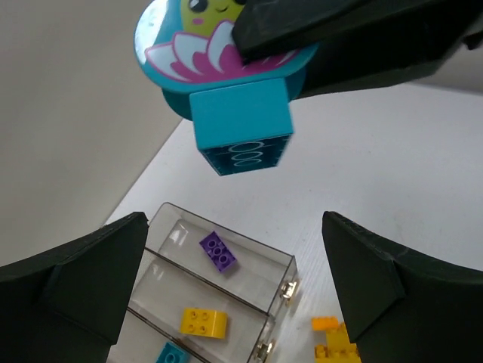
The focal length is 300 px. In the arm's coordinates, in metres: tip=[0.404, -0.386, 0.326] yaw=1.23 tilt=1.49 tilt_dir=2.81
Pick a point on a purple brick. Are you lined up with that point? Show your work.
Purple brick: pixel (217, 249)
Where the gripper would land if it went straight down: (289, 322)
Error right in the picture ≈ -0.098 m
Error up in the picture ≈ 0.103 m
Picture right, in the arm's axes = (cos(yaw), sin(yaw)) = (cos(1.23), sin(1.23)) = (0.334, 0.942)
Picture up, in the arm's axes = (-sin(yaw), cos(yaw)) = (-0.942, 0.334)
Move = error right * picture right + error up * picture up = -0.098 * (0.334, 0.942) + 0.103 * (-0.942, 0.334) = (-0.130, -0.058) m
Goal = tip + move = (0.404, -0.386) + (-0.130, -0.058) = (0.274, -0.444) m
Length of the move = sqrt((-0.130)^2 + (-0.058)^2) = 0.142 m
Lined up (within 0.02 m)? 0.142 >= 0.02, so no
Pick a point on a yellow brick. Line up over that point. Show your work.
Yellow brick: pixel (203, 322)
Where the gripper would land if it went straight down: (289, 322)
Error right in the picture ≈ -0.107 m
Error up in the picture ≈ -0.003 m
Picture right, in the arm's axes = (cos(yaw), sin(yaw)) = (cos(1.23), sin(1.23)) = (0.334, 0.942)
Picture up, in the arm's axes = (-sin(yaw), cos(yaw)) = (-0.942, 0.334)
Move = error right * picture right + error up * picture up = -0.107 * (0.334, 0.942) + (-0.003) * (-0.942, 0.334) = (-0.033, -0.102) m
Goal = tip + move = (0.404, -0.386) + (-0.033, -0.102) = (0.371, -0.488) m
Length of the move = sqrt((-0.033)^2 + (-0.102)^2) = 0.107 m
Lined up to begin with (within 0.02 m)? 0.107 >= 0.02, so no
